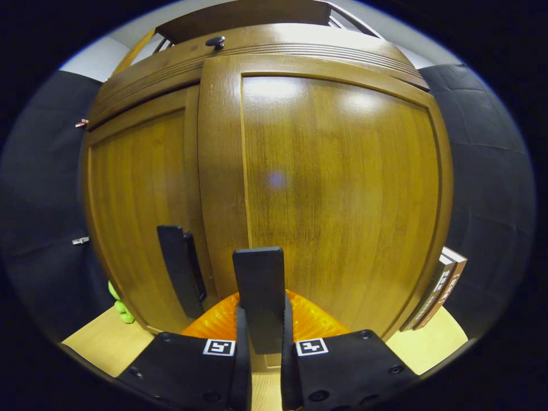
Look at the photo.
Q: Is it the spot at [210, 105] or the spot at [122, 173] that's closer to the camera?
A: the spot at [210, 105]
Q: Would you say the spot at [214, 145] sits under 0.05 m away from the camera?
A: nope
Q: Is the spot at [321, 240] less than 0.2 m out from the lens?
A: yep
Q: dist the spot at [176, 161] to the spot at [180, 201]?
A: 0.049 m
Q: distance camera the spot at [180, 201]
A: 0.175 m
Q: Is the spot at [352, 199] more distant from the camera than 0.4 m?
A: nope
